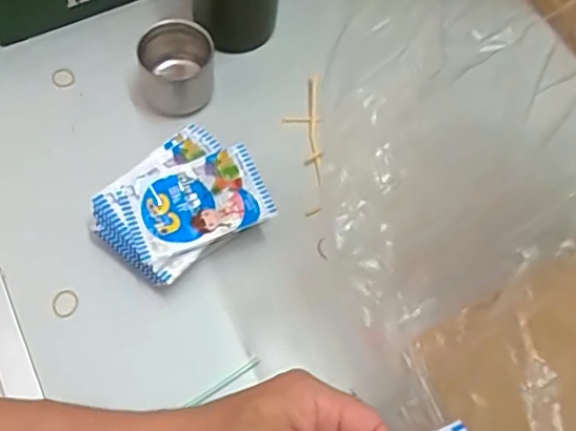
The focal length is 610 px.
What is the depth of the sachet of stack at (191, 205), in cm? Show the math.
Opposite edges: (136, 221), (257, 167)
Actual span ≈ 9.7 cm
Span in the image = √((257 − 136)² + (221 − 167)²) = 133 px
Distance from the camera = focal length × actual span ÷ span in the image = 610 × 9.7 ÷ 133 = 44.5 cm
